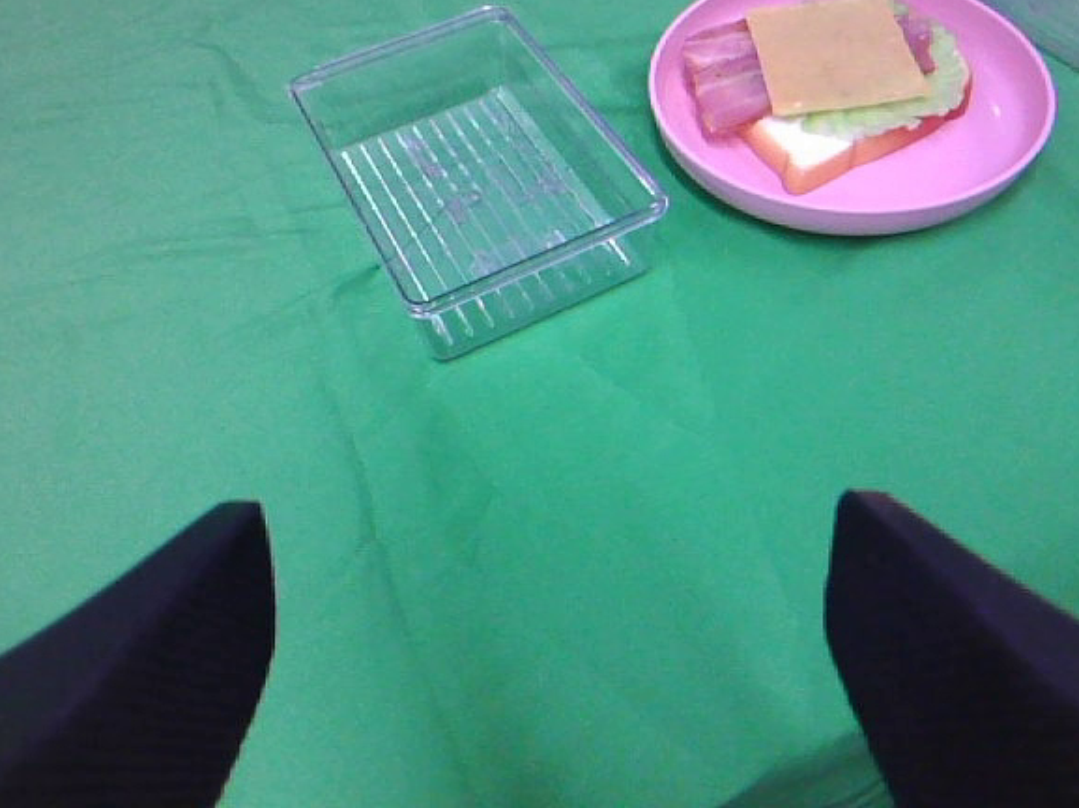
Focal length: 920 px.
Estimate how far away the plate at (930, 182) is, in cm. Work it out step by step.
Real size ≈ 20.6 cm
Edge pixels: (651, 100), (1055, 100)
Size in the image = 1055 - 651 = 404 px
Distance = focal length · real size / size in the image = 920 · 20.6 / 404 = 46.9 cm
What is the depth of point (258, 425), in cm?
42.6
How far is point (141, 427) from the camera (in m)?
0.43
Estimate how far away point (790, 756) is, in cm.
32.6
